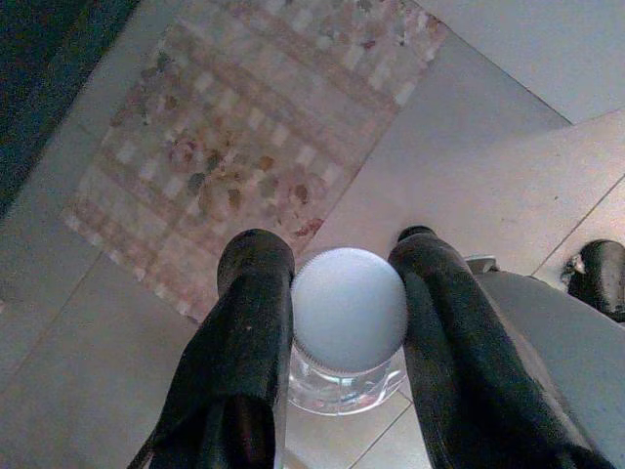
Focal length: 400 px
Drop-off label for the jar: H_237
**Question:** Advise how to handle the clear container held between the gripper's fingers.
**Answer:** Grip it firmly but gently and keep it upright so it doesn't slip or crack.

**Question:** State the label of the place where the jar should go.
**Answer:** H_237

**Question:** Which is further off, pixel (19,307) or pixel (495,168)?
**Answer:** It would be pixel (19,307).

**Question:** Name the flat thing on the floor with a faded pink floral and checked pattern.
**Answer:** A mat or rug

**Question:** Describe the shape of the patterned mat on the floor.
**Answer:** It looks rectangular with straight edges.

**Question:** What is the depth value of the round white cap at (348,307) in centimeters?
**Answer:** I'd estimate 8.7cm.

